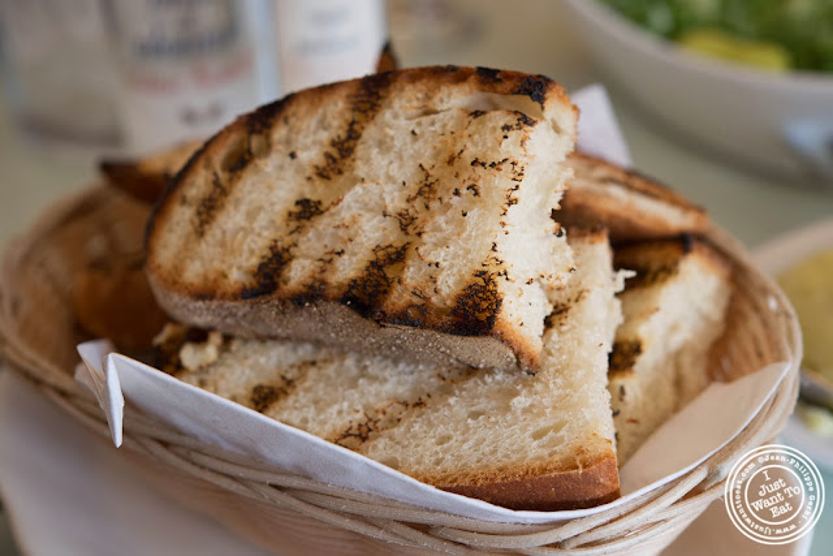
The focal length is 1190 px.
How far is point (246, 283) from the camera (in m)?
0.313
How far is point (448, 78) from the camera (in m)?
0.310
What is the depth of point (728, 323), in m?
0.356
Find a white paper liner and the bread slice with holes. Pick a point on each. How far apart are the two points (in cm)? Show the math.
White paper liner: pixel (388, 482), depth ~ 27.3 cm
Bread slice with holes: pixel (447, 404), depth ~ 30.3 cm
Difference in the image plane ~ 2.1 cm
Depth difference = 30.3 - 27.3 = 3.0 cm
Straight-line distance = sqrt(difference in the image plane**2 + depth difference**2) = sqrt(2.1**2 + 3.0**2) = 3.7 cm
